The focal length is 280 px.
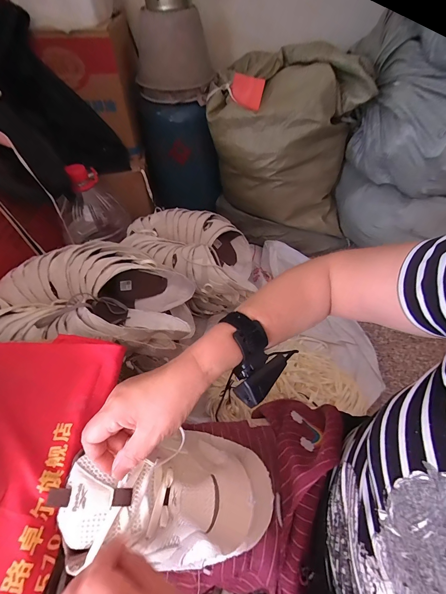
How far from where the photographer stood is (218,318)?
3.247ft

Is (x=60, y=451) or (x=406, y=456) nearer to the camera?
(x=406, y=456)

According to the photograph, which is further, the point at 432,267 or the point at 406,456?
the point at 432,267

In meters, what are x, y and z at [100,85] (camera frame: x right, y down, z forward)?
(-0.362, -0.623, 0.839)

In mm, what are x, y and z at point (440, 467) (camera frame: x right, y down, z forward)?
(144, 113, 188)

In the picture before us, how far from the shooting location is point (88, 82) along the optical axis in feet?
2.734

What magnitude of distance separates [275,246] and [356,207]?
0.326 m

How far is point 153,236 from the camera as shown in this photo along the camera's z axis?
0.889 m

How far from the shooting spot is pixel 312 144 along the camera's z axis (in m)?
1.024

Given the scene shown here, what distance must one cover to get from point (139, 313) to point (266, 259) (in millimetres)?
636

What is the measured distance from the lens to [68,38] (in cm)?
73.5

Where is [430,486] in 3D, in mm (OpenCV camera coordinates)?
(138, 126, 189)

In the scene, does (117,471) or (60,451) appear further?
(60,451)

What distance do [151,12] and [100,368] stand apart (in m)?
0.929

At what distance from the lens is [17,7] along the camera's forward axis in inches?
27.78

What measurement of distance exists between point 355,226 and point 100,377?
998 millimetres

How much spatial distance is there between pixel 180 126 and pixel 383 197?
0.754 meters

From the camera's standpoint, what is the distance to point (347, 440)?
36.8 centimetres

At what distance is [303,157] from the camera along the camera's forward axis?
102.9 cm

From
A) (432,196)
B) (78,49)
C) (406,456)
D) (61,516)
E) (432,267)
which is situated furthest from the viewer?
(432,196)

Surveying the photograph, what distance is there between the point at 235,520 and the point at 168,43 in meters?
1.063

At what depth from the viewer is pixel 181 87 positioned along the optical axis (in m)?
0.869

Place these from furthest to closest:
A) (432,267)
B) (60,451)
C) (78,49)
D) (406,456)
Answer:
(78,49)
(60,451)
(432,267)
(406,456)
